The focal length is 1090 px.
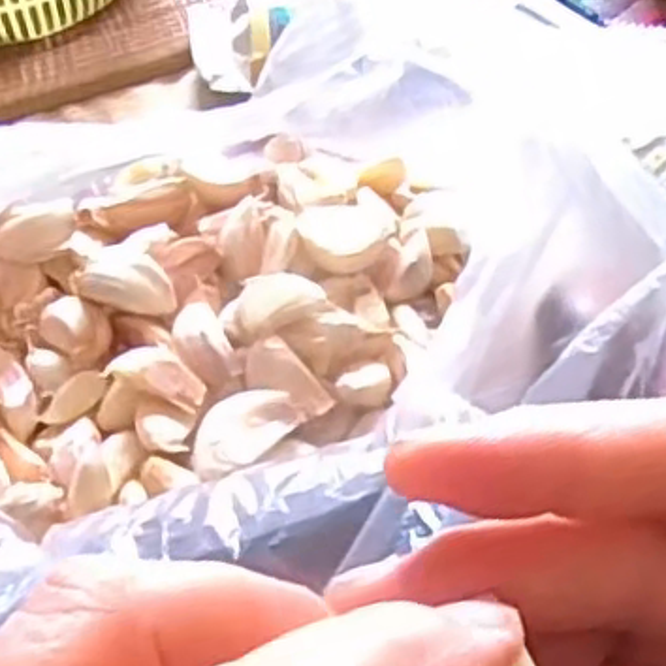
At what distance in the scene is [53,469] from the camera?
0.34 m

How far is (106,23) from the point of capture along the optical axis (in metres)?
0.50

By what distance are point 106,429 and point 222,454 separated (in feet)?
0.14

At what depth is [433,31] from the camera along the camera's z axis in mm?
453

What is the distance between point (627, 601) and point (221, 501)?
10.7cm

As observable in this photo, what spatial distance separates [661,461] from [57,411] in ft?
0.79

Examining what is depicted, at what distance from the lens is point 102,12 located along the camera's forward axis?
0.50 metres

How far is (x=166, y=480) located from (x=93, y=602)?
186 mm

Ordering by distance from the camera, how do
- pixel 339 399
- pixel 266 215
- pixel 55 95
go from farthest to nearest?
1. pixel 55 95
2. pixel 266 215
3. pixel 339 399

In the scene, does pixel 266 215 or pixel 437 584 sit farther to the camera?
pixel 266 215

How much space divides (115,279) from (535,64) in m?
0.19

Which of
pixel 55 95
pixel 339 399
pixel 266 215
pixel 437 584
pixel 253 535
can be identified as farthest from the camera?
pixel 55 95

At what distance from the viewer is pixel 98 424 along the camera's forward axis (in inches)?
13.65

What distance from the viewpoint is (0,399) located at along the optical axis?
35.3cm

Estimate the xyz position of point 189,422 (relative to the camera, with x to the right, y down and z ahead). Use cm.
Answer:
(-4.4, 2.7, 33.6)

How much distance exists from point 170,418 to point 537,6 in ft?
0.79

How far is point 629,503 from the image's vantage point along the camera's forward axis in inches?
6.18

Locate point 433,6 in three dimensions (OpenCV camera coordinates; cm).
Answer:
(4.4, -14.3, 46.8)

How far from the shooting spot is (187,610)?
0.14m

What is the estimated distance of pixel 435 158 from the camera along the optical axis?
1.340ft

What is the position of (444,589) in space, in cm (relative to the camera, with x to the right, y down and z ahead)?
(1.6, 3.6, 15.9)

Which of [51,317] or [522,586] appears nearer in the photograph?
[522,586]
